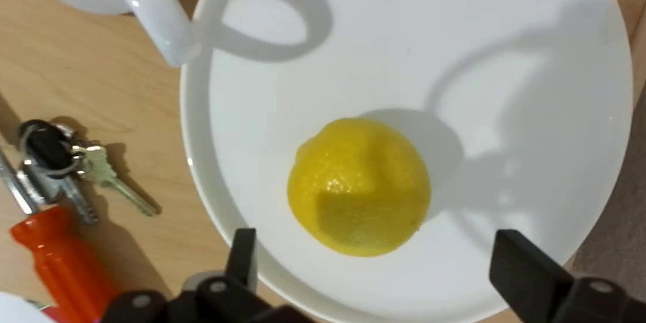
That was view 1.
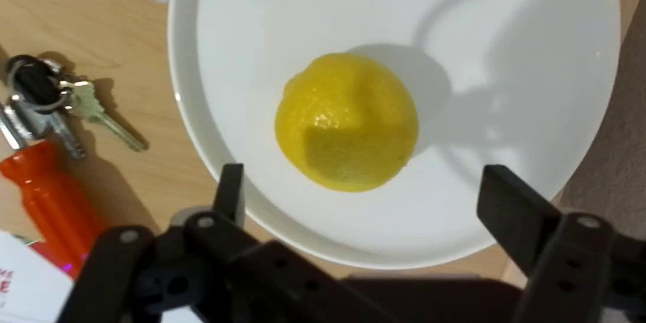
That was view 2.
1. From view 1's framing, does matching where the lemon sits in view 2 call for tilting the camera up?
no
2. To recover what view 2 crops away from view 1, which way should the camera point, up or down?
up
